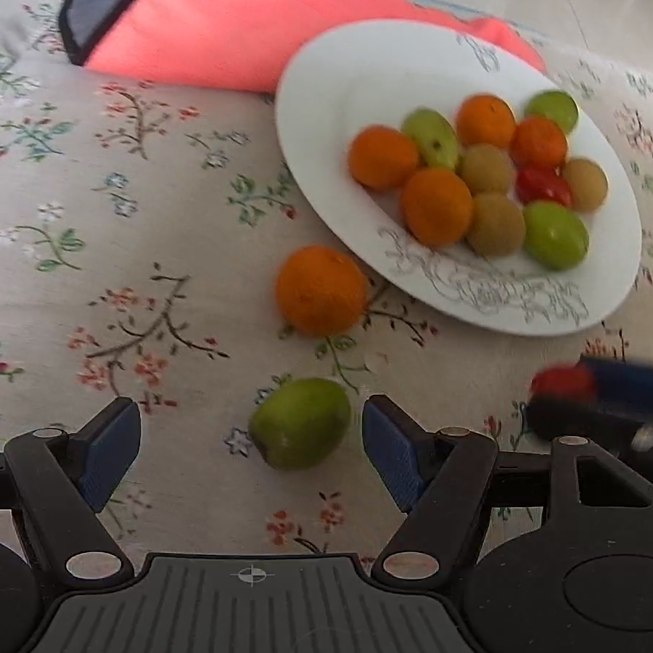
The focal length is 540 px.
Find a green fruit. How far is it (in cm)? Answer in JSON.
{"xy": [300, 421], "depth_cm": 16.5}
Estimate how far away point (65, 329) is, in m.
0.194
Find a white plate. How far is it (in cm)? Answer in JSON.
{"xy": [326, 124], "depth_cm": 24.6}
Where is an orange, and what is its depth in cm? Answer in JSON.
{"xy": [320, 289], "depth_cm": 18.4}
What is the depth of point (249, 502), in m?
0.170
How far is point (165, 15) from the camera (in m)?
0.259
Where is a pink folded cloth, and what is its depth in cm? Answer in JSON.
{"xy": [253, 22], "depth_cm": 27.3}
